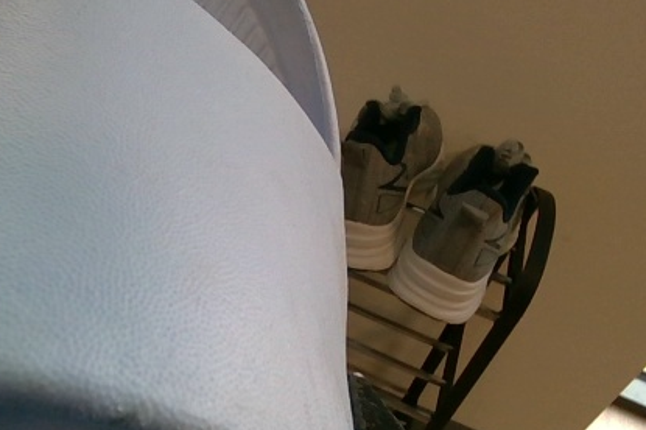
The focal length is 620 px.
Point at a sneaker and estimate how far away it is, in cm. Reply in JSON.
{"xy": [391, 151], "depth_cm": 52.2}
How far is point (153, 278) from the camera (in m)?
0.064
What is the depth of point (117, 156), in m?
0.071
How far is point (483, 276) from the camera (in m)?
0.548
